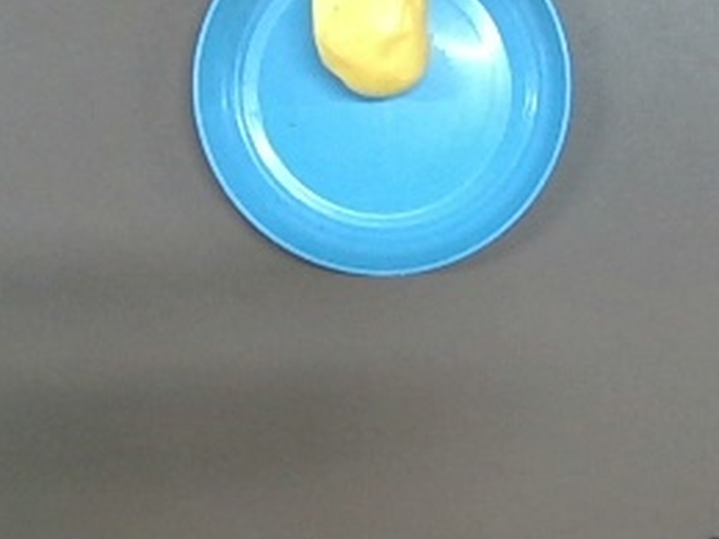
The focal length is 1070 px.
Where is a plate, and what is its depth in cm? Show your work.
Pixel: (457, 153)
Edges: (192, 85), (571, 85)
Apparent size = 571 - 192 = 379 px
Real size ~ 19.9 cm
Distance = focal length * real size / apparent size = 1070 * 19.9 / 379 = 56.2 cm
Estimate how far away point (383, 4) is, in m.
0.54
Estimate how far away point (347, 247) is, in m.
0.57
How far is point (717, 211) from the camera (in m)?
0.59
